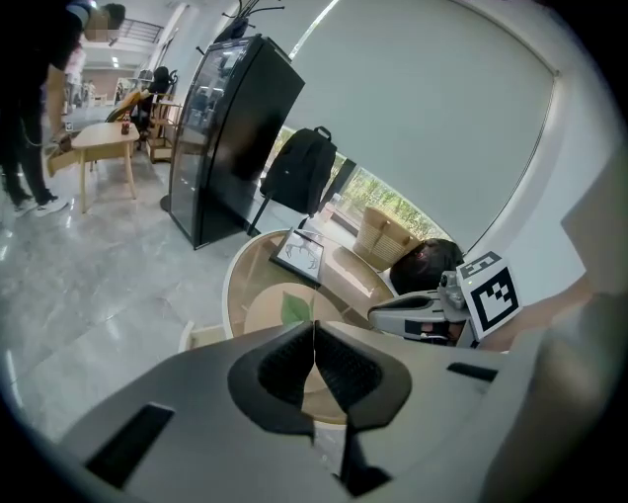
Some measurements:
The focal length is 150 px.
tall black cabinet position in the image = (x=229, y=136)
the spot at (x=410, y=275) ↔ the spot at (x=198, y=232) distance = 114.0 centimeters
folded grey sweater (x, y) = no folded grey sweater visible
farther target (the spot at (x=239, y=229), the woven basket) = the spot at (x=239, y=229)
